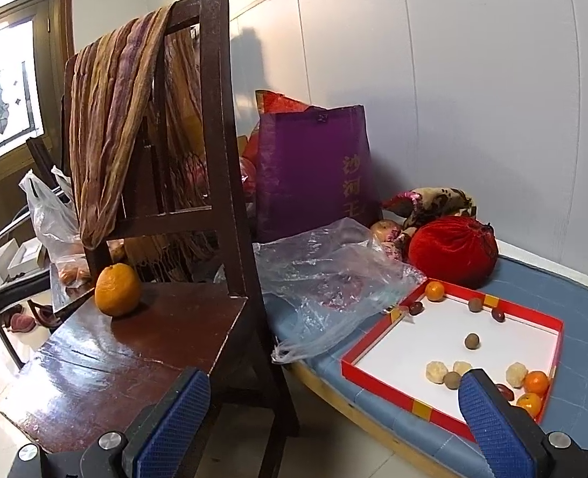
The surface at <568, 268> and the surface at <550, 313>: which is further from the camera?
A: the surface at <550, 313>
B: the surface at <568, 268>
B: the surface at <568, 268>
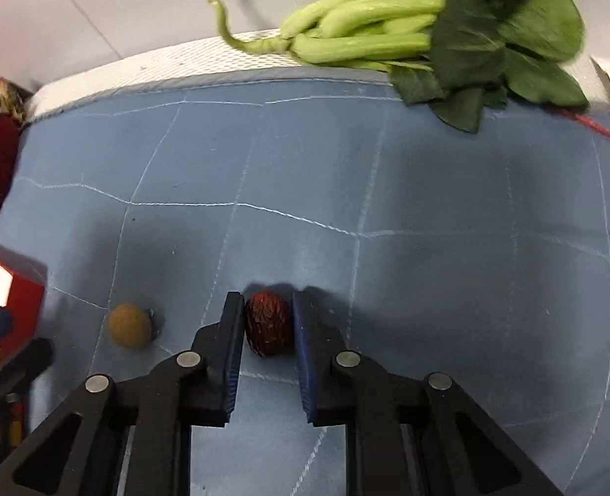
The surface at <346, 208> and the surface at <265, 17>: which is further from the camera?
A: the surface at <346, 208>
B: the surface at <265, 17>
B: the surface at <265, 17>
